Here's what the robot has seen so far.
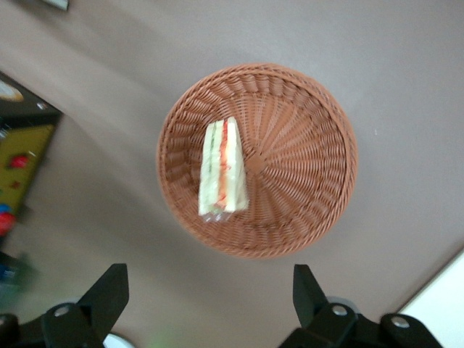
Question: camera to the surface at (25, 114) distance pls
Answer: 15.7 inches

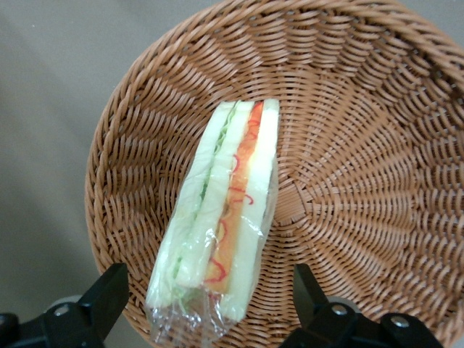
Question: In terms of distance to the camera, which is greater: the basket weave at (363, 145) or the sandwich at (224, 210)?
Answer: The basket weave

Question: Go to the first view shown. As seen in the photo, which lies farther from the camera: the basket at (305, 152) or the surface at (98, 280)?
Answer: The basket at (305, 152)

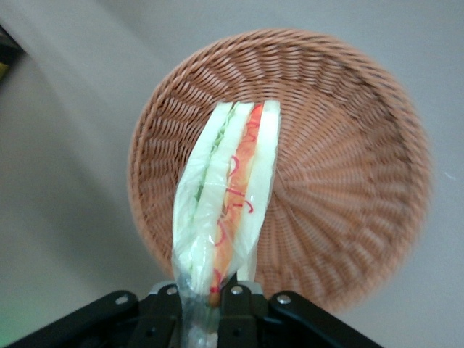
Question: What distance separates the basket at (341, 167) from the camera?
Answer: 11.8 inches

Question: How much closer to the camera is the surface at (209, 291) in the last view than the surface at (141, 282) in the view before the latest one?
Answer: 4.2 inches

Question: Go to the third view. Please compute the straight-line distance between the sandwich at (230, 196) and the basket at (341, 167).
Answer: 7.6 inches

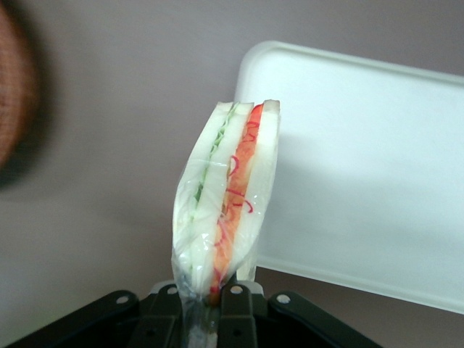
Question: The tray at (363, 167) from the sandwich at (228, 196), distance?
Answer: 9.6 inches

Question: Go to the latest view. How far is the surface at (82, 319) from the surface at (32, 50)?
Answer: 14.4 inches

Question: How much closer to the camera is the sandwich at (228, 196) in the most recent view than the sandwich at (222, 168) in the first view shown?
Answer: 9.4 inches

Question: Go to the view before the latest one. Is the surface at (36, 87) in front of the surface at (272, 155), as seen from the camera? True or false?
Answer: False

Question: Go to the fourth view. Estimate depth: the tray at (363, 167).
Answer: 12.9 inches

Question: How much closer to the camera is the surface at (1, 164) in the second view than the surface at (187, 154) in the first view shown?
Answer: 7.9 inches

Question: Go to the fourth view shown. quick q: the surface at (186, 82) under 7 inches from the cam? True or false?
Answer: False

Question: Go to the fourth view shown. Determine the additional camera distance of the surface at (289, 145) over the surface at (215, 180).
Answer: 7.3 inches

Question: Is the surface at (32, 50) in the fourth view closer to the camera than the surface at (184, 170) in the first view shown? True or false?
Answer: True

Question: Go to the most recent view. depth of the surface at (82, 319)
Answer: 3.8 inches

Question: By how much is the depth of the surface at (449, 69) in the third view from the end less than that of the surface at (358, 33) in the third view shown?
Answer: 4.6 inches

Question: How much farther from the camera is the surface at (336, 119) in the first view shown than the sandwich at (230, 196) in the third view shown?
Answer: 9.2 inches

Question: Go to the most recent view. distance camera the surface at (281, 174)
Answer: 13.4 inches

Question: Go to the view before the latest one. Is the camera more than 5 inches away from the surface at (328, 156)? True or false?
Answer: True

